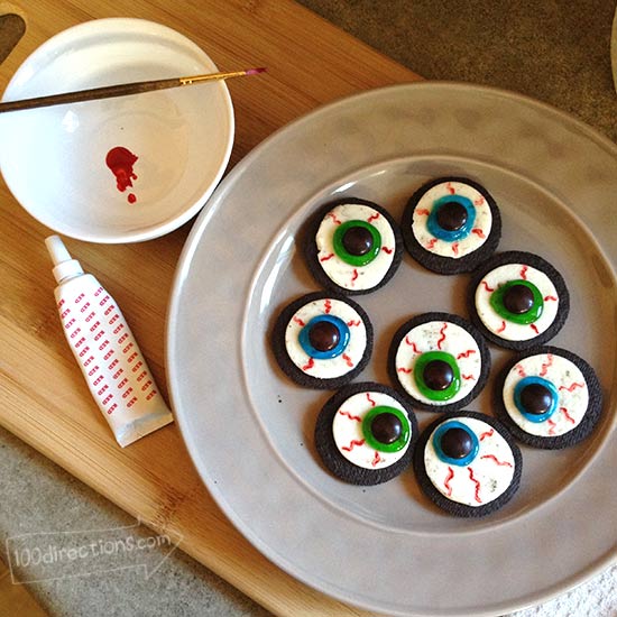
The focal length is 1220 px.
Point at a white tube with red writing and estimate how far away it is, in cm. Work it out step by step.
Location: (106, 350)
Endpoints: (52, 236), (146, 433)
Size in pixels = sqrt((146 - 52)^2 + (433 - 236)^2) = 218 px
Real size: about 9.3 cm
Depth = focal length * real size / size in pixels = 1220 * 9.3 / 218 = 52.0 cm
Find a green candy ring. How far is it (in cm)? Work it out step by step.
Location: (357, 257)
Endpoints: (334, 236), (379, 250)
Size in pixels = sqrt((379 - 334)^2 + (250 - 236)^2) = 47 px
Real size: about 2.0 cm
Depth = focal length * real size / size in pixels = 1220 * 2.0 / 47 = 51.9 cm
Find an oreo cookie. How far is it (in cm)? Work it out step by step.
Location: (468, 464)
Endpoints: (420, 436), (515, 491)
Size in pixels = sqrt((515 - 420)^2 + (491 - 436)^2) = 110 px
Real size: about 4.5 cm
Depth = focal length * real size / size in pixels = 1220 * 4.5 / 110 = 49.9 cm
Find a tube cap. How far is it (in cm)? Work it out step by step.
Location: (62, 259)
Endpoints: (49, 236), (72, 277)
Size in pixels = sqrt((72 - 49)^2 + (277 - 236)^2) = 47 px
Real size: about 2.0 cm
Depth = focal length * real size / size in pixels = 1220 * 2.0 / 47 = 51.9 cm
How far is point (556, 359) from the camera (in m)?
0.510
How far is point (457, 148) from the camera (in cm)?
51.2
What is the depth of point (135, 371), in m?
0.521
